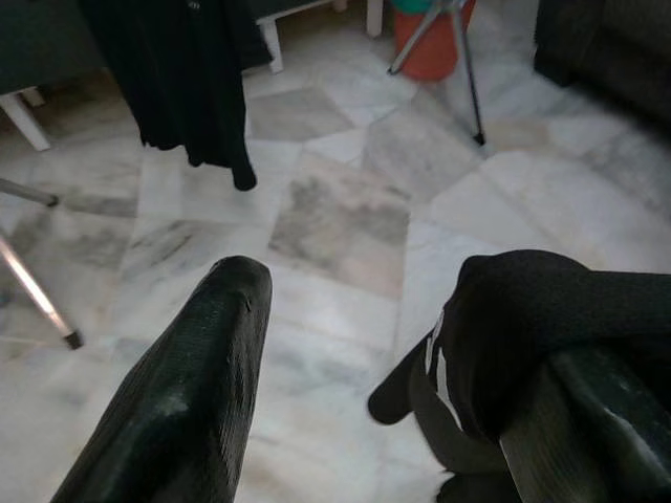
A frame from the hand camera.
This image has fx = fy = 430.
**Guess how far the point at (391, 86) is from the lens.**
46.7 inches

**Guess how far the point at (133, 230) is from the lens.**
37.2 inches

**Guess how far the point at (371, 160) is from the lens.**
40.4 inches

**Guess how far the point at (29, 210) is from the lens.**
39.4 inches

**Guess how far the point at (45, 389) is from the lens.**
30.6 inches

**Guess how far the point at (348, 339) is from the lens.**
30.8 inches

